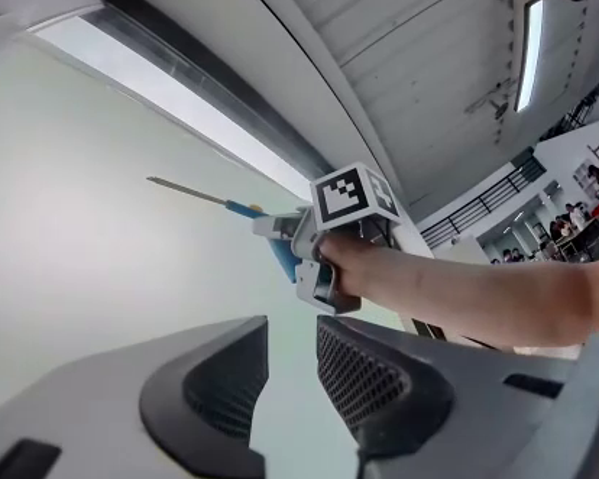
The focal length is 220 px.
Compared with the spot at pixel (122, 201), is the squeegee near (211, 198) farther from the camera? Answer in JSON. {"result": true}
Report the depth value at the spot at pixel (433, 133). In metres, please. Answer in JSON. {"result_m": 1.957}
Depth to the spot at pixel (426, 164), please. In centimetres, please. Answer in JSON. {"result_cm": 241.3}
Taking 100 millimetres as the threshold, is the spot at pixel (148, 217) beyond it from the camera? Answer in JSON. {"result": true}
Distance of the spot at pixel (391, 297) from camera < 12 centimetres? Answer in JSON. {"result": false}
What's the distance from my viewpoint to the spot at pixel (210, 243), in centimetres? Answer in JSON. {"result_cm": 34.4}
